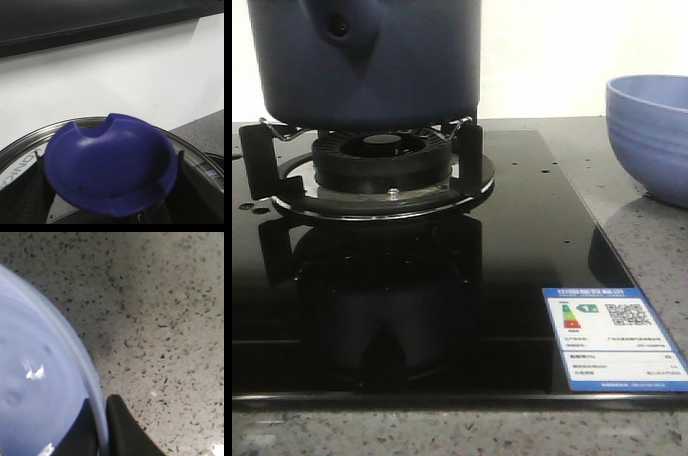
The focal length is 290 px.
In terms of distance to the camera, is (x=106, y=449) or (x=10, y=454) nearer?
(x=106, y=449)

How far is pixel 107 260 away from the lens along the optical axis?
0.156 meters

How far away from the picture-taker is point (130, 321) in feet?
0.519

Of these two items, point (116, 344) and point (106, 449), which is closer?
point (106, 449)

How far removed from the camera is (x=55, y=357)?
0.142 m

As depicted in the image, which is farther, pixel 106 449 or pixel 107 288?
pixel 107 288

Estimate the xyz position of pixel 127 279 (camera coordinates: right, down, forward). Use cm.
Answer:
(0.8, -3.5, 15.6)

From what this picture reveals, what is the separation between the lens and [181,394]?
0.158 metres

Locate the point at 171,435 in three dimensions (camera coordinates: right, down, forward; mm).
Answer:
(32, 50, 161)

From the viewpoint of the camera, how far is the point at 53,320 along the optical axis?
12.7cm

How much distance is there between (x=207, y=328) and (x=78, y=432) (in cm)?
9.6

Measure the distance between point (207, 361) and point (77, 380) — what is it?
0.226 feet

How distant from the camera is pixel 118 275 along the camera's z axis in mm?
156

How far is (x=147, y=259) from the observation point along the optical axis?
153 mm

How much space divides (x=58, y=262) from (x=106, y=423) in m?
0.098

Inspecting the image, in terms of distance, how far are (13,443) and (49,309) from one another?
0.249 ft

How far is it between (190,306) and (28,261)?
9.2cm

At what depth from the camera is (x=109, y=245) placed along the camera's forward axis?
0.155m

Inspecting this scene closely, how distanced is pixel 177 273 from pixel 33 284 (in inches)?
3.13

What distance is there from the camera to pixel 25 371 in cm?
14.8

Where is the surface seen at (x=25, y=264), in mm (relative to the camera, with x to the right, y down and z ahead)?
(-49, -45, 162)
